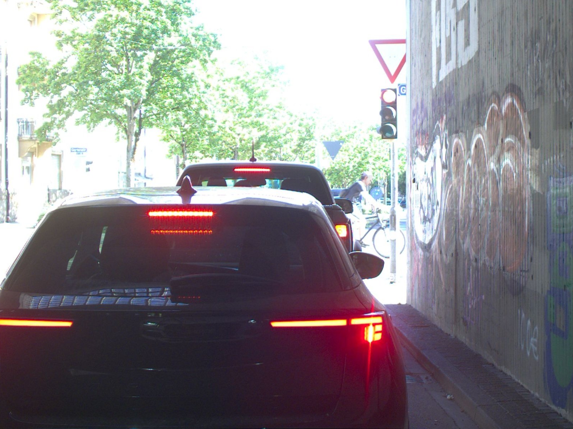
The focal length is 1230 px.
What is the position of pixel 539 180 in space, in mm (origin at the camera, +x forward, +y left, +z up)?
(8550, -1767, 240)

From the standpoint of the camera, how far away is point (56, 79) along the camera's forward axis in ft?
188

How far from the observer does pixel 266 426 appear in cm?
427

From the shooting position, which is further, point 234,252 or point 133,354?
point 234,252

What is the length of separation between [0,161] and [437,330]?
4852 cm

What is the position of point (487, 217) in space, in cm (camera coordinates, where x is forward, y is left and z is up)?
(1068, -175, -3)

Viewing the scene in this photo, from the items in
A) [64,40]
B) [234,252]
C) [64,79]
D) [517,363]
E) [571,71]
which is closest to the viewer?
[234,252]

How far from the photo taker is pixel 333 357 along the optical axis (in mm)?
4332

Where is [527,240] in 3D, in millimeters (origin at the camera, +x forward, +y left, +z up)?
(9027, -1776, -188)

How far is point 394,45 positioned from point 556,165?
11.8 m

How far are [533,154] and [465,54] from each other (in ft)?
10.8

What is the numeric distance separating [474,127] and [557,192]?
3.26 m

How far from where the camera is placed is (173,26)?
59.6 metres

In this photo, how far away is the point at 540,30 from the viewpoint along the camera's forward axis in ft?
28.3

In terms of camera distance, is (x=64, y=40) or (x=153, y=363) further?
(x=64, y=40)

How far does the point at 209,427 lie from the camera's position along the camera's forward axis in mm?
4300

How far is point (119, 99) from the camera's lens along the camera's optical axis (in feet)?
177

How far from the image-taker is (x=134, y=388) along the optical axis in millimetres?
4331

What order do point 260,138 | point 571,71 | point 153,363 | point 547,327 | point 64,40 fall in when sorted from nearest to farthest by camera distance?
point 153,363
point 571,71
point 547,327
point 64,40
point 260,138

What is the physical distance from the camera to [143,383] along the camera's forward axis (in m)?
4.31

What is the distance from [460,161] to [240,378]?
806 cm

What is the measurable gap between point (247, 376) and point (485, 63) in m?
7.01

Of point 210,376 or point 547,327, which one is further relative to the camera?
point 547,327
